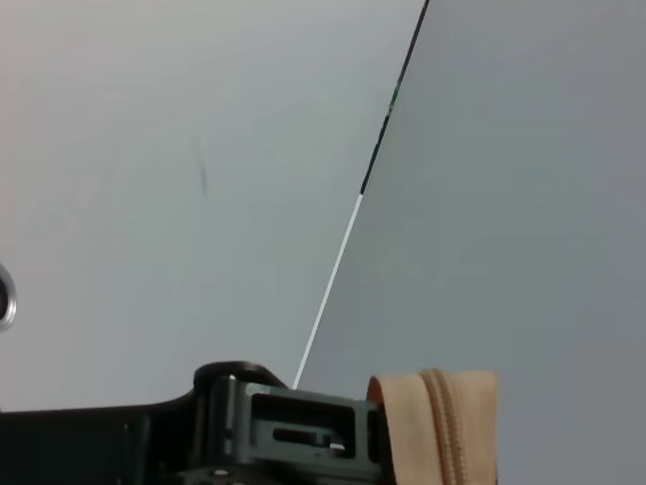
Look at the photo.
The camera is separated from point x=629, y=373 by 0.569 m.
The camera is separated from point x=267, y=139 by 0.799 m.
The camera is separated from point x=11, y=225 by 0.689 m.
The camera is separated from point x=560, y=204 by 0.663 m.
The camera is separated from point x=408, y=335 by 0.742 m.
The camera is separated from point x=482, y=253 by 0.707 m.
